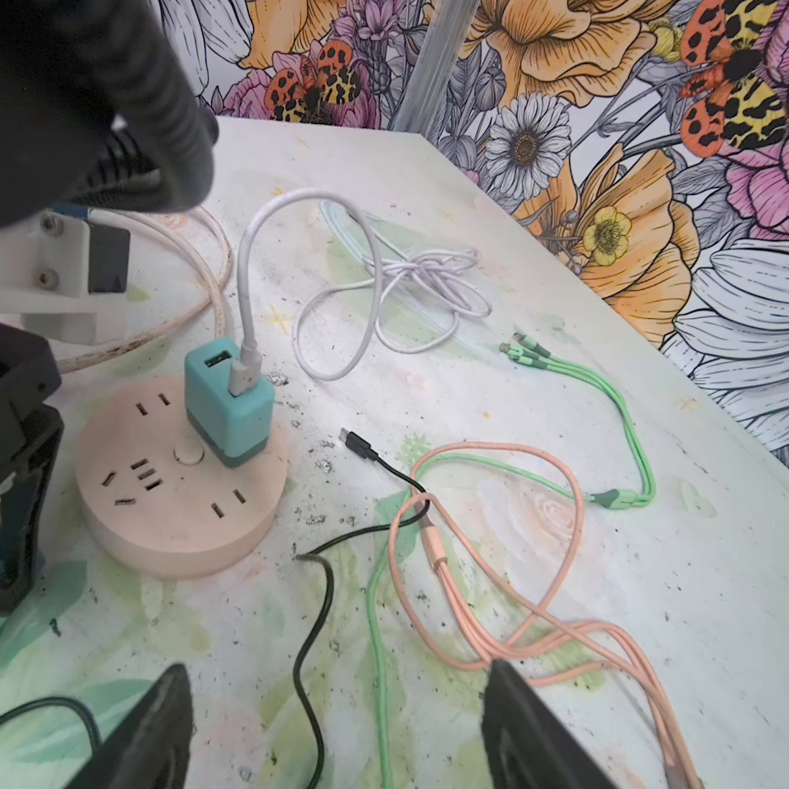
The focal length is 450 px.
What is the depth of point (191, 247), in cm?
36.2
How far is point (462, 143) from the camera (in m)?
0.708
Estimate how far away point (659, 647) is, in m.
0.283
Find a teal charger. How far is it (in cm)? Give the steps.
Position in the image: (232, 419)
Edges: (189, 353), (265, 445)
Span in pixels = √((265 - 189)² + (445 - 353)²) = 119 px
Physical span ≈ 5.5 cm
Distance from the camera = focal length · physical span / span in pixels = 450 · 5.5 / 119 = 20.8 cm
